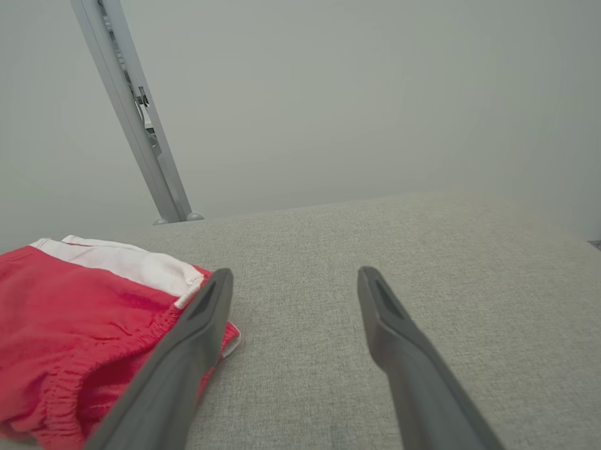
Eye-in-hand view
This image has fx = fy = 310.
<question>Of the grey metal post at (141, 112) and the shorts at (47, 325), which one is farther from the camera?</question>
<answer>The grey metal post</answer>
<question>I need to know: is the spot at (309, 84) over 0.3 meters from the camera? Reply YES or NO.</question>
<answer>YES</answer>
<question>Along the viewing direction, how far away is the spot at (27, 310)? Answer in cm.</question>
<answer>Around 20.1 centimeters</answer>
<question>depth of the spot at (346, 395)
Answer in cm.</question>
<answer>Around 16.4 centimeters</answer>
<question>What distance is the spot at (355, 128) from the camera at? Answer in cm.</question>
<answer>Around 60.1 centimeters</answer>
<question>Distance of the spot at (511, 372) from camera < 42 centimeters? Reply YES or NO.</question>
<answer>YES</answer>
